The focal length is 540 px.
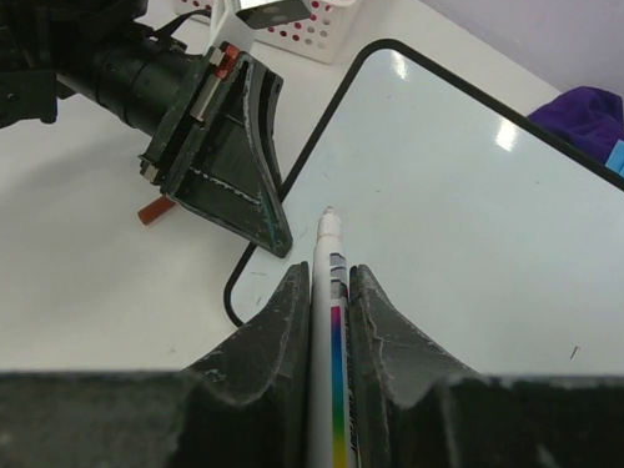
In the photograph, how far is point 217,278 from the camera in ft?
1.357

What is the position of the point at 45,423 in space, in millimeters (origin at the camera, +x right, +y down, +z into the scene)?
(-16, 12, 34)

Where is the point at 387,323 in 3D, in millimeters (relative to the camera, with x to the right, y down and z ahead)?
(14, 17, 100)

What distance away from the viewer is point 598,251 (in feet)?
0.852

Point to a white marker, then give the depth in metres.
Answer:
(332, 412), 0.100 metres

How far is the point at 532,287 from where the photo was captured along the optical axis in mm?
276

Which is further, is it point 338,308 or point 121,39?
point 121,39

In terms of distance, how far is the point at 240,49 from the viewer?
343 mm

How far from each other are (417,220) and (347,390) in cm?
21.0

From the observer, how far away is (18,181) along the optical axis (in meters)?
0.439

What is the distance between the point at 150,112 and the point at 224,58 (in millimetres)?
59

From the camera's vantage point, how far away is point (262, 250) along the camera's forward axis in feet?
1.165

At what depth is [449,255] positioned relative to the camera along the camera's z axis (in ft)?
0.971

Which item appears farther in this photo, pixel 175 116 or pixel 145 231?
pixel 145 231

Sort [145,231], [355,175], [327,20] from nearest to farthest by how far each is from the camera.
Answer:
[355,175]
[145,231]
[327,20]

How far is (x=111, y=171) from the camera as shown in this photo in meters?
0.459

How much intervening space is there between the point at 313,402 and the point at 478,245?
206mm

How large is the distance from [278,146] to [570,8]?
39.5 centimetres
